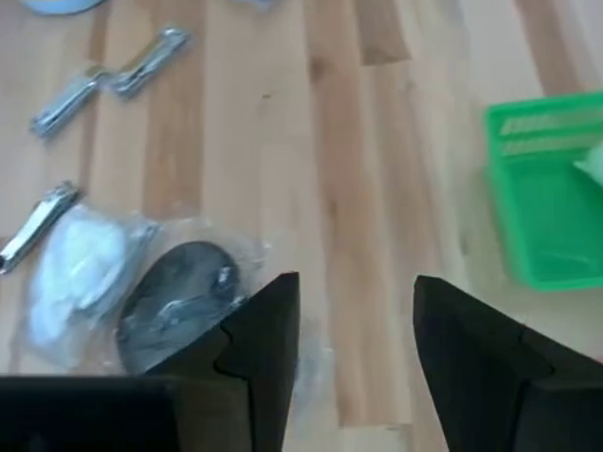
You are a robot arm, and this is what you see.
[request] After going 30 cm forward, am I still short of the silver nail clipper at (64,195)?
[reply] no
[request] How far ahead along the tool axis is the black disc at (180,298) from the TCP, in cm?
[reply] 14.7 cm
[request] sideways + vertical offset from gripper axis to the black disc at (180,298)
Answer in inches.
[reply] 3.9 in left, 3.7 in down
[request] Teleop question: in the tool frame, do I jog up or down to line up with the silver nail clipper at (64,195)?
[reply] down
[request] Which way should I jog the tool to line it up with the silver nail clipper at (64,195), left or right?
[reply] left
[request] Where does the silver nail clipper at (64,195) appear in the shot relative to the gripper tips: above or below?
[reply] above
